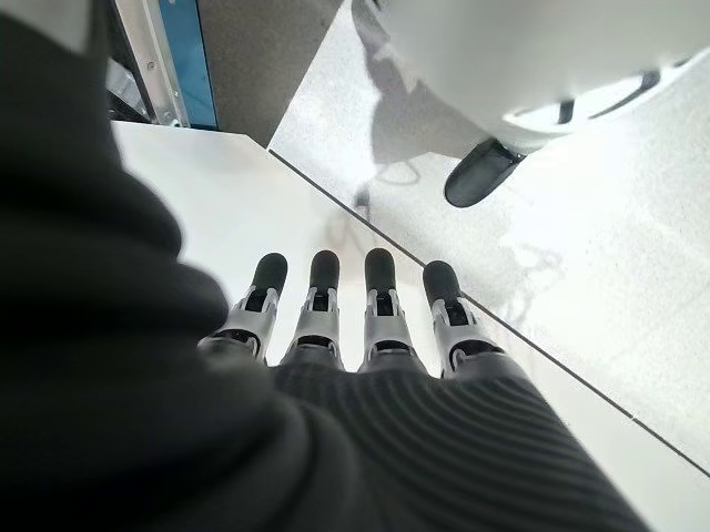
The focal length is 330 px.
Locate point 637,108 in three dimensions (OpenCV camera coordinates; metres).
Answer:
(0.413, -0.214, 0.436)

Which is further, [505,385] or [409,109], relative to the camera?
[409,109]

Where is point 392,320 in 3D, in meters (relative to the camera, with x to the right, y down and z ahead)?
(0.021, 0.017, 0.107)

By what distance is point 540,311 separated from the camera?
556 millimetres

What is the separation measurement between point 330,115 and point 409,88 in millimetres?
139

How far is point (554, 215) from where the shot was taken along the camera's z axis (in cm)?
51.2

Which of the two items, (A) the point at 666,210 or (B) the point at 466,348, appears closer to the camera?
(B) the point at 466,348

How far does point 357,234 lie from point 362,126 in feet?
0.715

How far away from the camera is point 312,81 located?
57.6 cm

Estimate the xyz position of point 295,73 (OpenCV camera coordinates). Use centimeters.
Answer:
(-5.5, -34.1, 58.2)

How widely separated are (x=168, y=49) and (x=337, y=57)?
0.294m

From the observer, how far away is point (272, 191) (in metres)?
0.427

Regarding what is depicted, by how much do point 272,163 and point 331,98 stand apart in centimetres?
17.0

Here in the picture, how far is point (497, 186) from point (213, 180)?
428mm

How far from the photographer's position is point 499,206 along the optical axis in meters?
0.534

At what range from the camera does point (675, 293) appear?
1.597ft

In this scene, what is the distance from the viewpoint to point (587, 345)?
0.547m

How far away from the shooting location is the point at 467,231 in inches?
22.02

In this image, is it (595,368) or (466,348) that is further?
(595,368)

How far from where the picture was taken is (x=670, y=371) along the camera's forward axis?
51.7 centimetres

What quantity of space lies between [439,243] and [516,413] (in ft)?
1.792
